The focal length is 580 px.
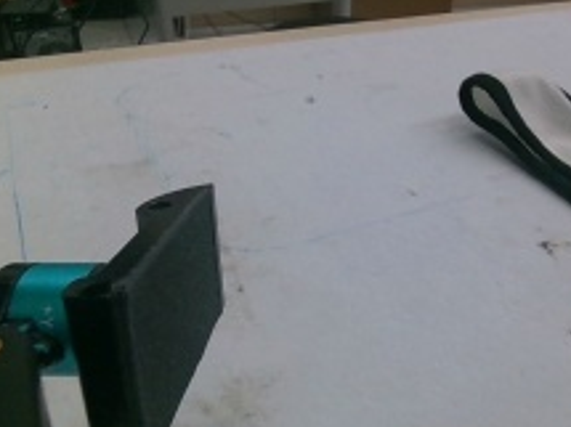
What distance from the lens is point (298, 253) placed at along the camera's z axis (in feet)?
0.68

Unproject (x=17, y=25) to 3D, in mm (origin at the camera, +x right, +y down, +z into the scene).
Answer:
(-657, -468, 1526)

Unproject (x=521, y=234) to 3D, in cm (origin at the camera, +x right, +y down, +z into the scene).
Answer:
(9.1, 0.8, 21.2)

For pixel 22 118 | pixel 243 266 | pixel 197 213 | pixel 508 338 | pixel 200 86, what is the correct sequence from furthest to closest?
pixel 200 86 → pixel 22 118 → pixel 243 266 → pixel 508 338 → pixel 197 213

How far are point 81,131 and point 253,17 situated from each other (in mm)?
2008

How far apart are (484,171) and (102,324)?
0.21 m

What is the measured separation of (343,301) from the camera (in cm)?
18.6

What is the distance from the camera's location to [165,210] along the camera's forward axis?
0.308ft

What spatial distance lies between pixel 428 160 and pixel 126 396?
0.21m

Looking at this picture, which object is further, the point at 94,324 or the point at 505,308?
the point at 505,308

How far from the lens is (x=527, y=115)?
0.28 metres

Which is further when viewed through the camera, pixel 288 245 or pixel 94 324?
pixel 288 245

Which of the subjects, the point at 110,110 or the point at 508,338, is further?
the point at 110,110

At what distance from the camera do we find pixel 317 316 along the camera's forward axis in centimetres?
18.0

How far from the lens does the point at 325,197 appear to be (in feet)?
0.77

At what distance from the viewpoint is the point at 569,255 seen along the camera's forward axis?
202 millimetres

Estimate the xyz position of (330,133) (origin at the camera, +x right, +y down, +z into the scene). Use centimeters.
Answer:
(2.3, -3.9, 28.3)

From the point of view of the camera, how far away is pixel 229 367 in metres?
0.17

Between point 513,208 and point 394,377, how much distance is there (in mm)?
104

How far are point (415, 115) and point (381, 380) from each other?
6.97 inches

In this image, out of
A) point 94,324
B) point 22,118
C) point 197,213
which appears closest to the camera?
point 94,324

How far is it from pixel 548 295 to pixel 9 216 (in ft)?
0.65

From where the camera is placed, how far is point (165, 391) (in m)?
0.08
